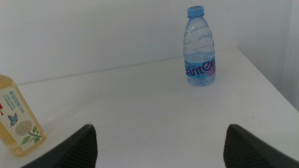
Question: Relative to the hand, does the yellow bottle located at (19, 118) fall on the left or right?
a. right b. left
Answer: b

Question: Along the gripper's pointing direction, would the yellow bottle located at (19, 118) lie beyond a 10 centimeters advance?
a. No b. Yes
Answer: b

